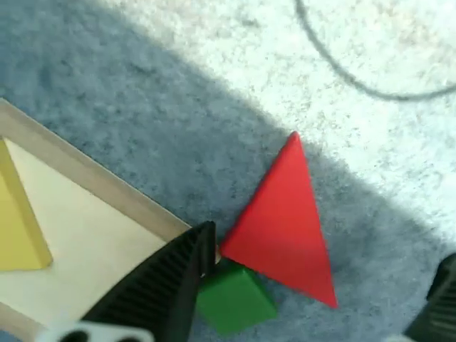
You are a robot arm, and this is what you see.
- estimated width of the green square: 3.5 cm
- depth at the yellow triangle at <24, 251>: 15.4 cm
- viewer distance to the red triangle at <274, 239>: 14.8 cm
